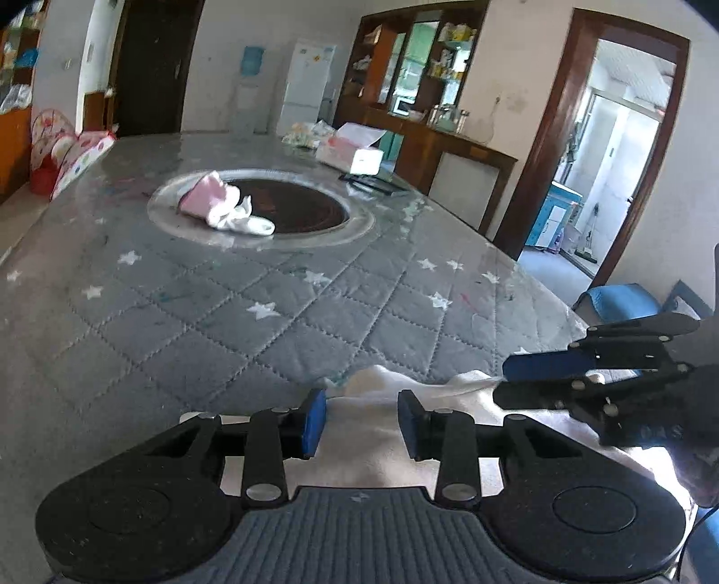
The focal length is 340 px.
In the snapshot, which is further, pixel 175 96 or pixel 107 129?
pixel 175 96

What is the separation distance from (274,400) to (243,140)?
795 mm

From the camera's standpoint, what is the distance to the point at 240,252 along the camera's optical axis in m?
0.307

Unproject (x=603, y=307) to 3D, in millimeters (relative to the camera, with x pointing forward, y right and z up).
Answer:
(871, 771, 26)

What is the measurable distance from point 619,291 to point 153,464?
133.5 centimetres

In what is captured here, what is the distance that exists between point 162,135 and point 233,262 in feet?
2.440

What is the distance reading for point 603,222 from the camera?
3.084 m

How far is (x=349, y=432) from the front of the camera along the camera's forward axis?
0.503 ft

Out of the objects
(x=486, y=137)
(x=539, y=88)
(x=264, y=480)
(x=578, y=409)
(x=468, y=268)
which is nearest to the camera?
(x=264, y=480)

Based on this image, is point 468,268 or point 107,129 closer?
point 468,268

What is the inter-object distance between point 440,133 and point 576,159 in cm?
255.1

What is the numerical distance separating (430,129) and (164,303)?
1738 mm

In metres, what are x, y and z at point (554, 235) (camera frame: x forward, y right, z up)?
(2.827, 1.883, 0.787)

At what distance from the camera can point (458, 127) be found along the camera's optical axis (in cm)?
202.0

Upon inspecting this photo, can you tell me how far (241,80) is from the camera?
122.70 inches

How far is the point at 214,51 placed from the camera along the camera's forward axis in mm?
2763

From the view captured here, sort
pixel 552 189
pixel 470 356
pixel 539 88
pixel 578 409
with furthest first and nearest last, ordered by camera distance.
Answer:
pixel 552 189, pixel 539 88, pixel 470 356, pixel 578 409

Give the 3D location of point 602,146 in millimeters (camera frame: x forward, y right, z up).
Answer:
(2669, 2691, 1900)

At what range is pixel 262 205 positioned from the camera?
42.5 cm

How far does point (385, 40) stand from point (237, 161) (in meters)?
3.895

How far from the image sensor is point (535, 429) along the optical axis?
0.083 m

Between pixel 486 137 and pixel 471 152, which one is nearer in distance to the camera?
pixel 471 152

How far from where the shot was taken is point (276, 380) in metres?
0.197
